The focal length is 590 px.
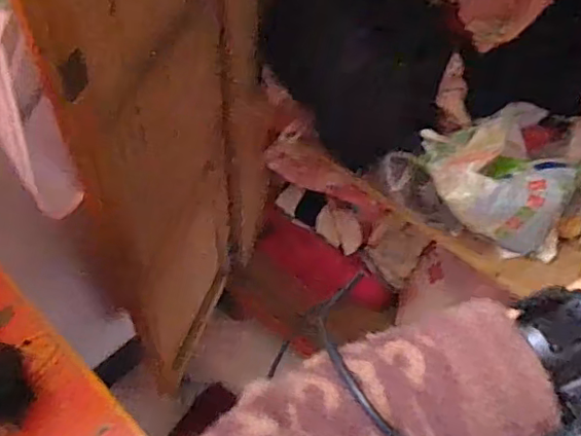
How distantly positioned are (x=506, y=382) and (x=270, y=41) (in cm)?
77.7

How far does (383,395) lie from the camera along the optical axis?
0.969 ft

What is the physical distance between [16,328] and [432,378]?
511mm

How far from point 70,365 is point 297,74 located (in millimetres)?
575

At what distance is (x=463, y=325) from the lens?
309 mm

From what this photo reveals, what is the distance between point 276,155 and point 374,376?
2.925ft

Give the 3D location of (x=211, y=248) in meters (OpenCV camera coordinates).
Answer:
(-0.165, 0.065, 1.217)

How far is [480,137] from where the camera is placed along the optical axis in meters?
0.787

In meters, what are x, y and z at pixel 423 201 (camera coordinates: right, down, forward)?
(0.179, -0.019, 0.851)

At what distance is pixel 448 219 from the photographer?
33.42 inches

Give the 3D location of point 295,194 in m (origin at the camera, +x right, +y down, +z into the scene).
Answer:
(0.007, -0.041, 1.176)

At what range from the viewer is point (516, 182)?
2.646 ft

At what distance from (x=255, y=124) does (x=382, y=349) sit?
786 mm

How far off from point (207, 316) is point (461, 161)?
0.702 meters

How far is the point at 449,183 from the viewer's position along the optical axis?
0.787 meters

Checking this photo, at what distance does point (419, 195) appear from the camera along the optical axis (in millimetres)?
852

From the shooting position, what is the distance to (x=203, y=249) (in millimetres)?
1209

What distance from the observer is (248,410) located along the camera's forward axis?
29.0 centimetres
